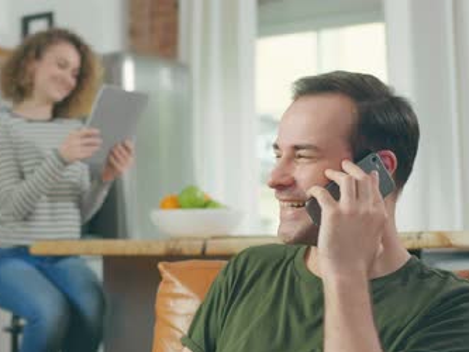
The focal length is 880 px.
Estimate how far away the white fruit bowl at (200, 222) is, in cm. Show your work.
Edges: (153, 223), (239, 221)
True size ~ 22.8 cm
Size in the image = sqrt((239 - 153)**2 + (223 - 221)**2) = 86 px
Depth = focal length * true size / size in the image = 880 * 22.8 / 86 = 233.3 cm
